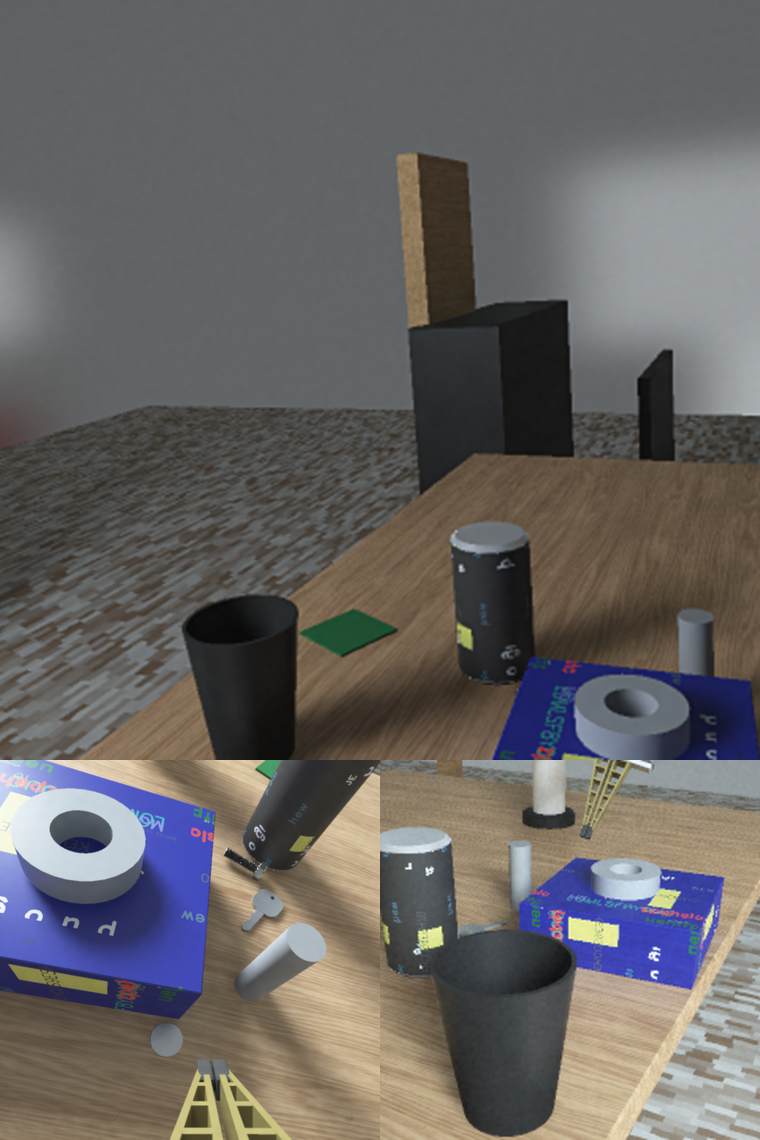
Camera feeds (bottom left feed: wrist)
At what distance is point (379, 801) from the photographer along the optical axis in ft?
1.382

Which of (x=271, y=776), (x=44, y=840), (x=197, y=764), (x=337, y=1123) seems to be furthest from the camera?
(x=271, y=776)

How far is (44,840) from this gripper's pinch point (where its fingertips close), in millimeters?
137

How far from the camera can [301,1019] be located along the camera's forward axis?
224 millimetres

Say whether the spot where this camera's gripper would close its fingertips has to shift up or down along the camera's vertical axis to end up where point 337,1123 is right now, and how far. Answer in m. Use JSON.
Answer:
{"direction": "down", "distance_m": 0.067}

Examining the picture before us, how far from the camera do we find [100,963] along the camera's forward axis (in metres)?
0.144

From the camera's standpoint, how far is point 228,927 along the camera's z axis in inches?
9.68

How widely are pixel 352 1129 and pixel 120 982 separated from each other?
0.612 feet

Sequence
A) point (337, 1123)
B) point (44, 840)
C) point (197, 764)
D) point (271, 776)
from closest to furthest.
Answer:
point (44, 840), point (337, 1123), point (197, 764), point (271, 776)

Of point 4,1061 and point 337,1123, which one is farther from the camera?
point 337,1123

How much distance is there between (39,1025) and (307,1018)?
0.627ft

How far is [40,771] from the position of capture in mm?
193

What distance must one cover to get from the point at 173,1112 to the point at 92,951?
108 mm

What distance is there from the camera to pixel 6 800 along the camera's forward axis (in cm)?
17.4

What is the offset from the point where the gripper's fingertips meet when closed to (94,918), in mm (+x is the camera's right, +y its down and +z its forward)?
(-60, -68, 31)

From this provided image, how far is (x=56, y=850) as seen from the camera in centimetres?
14.4

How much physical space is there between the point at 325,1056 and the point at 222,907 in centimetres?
14.4

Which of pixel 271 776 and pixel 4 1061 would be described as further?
pixel 271 776

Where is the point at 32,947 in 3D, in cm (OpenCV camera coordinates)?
(-7.6, -0.1, 13.9)

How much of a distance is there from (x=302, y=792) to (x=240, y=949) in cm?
13.1

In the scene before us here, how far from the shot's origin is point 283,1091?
19.5cm

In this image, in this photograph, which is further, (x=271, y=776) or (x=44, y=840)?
(x=271, y=776)

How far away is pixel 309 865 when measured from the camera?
1.024 feet

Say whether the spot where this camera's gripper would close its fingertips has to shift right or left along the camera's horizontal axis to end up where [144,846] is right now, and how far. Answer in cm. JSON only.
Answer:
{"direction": "left", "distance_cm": 3.5}

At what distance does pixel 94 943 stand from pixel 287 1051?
0.511 feet

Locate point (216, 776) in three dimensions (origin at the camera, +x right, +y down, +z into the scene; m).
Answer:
(0.032, -0.207, 0.343)

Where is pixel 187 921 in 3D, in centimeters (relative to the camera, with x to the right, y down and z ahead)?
(-0.2, -1.7, 16.8)
